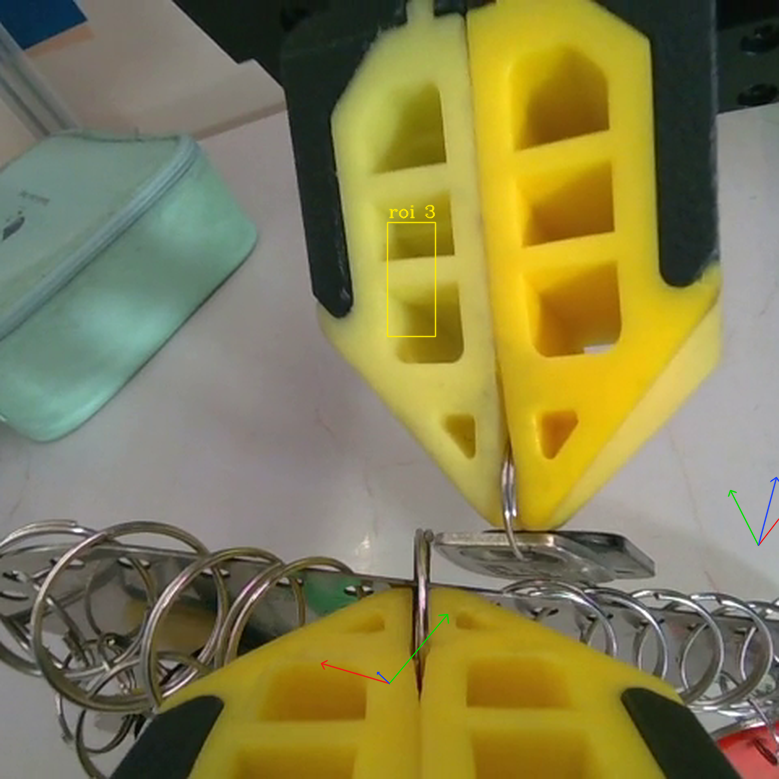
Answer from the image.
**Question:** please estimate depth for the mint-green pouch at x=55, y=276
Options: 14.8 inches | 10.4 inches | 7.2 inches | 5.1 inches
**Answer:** 14.8 inches

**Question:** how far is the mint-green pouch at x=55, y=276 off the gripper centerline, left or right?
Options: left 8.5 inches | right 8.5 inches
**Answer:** left 8.5 inches

